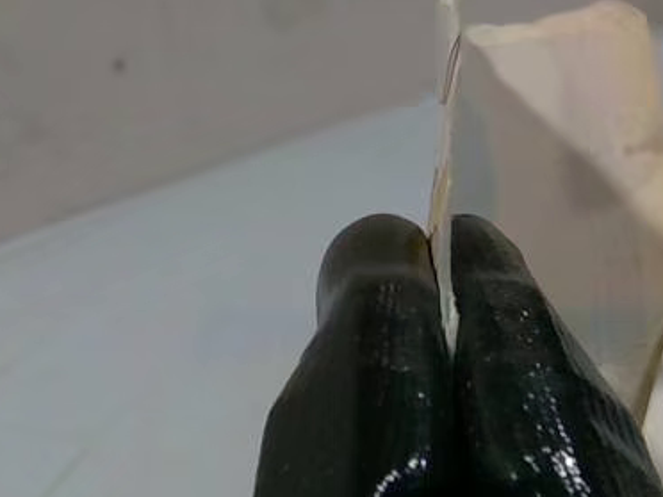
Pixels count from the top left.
Estimate the camera's range to the point at column 134, row 391. No need to be exact.
Answer:
It's about 34 centimeters away.
The point at column 68, row 424 closer than the point at column 528, row 56? Write 1 for yes and 0 for no.
Answer:
0
Checking: how far is the point at column 533, row 102 from my camera right now? No need to be exact.
Answer:
13 centimeters.
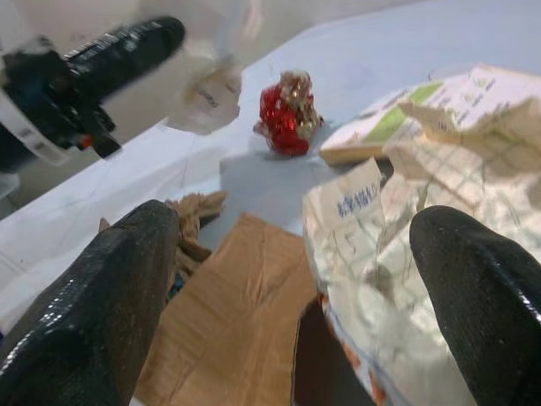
Estimate the camera's range to the point at column 272, row 251. No need to be exact.
Answer:
It's about 19 centimeters away.
The point at column 57, row 86 closer than the point at column 201, row 396? Write 1 for yes and 0 for no.
Answer:
0
Checking: how far is the point at column 30, row 85 from my camera right now? No need to be exact.
Answer:
18 centimeters.
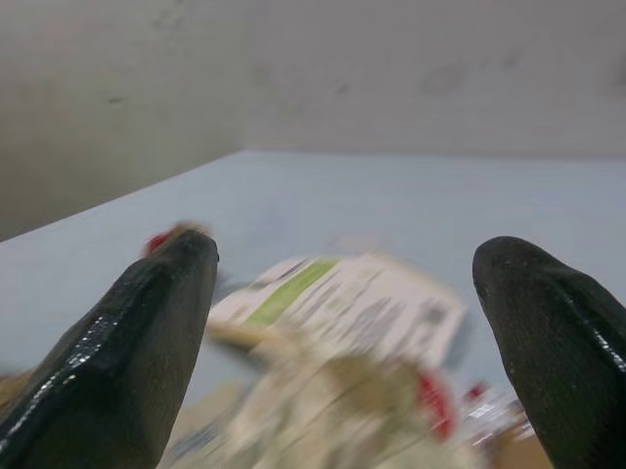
Estimate the camera's range to the point at column 478, row 421. No need to be exact.
Answer:
It's about 17 centimeters away.
The point at column 338, row 38 closer than the point at column 449, row 314? Write 1 for yes and 0 for no.
Answer:
0
Checking: how far is the point at column 302, row 354 from my camera right now? No need to be exact.
Answer:
18 centimeters.
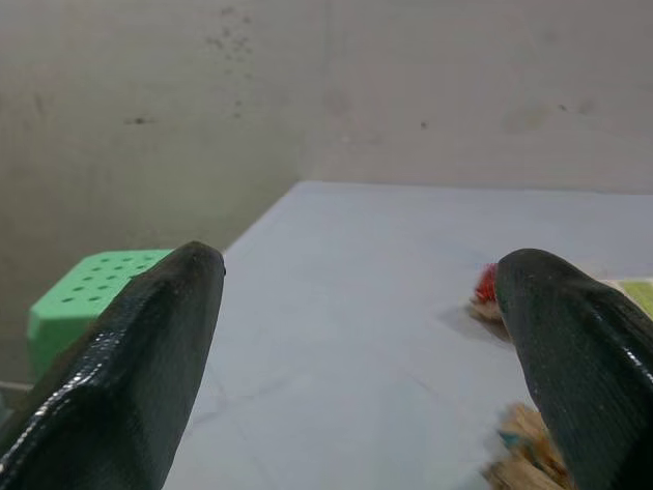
Estimate the camera's range to the point at column 402, row 294. No need to be exact.
Answer:
It's about 37 centimeters away.
The point at column 601, row 369 closer than the point at column 284, row 343? Write 1 for yes and 0 for no.
Answer:
1
Checking: how far is the point at column 313, row 199 from my camera right now? No need to be exact.
Answer:
76 centimeters.
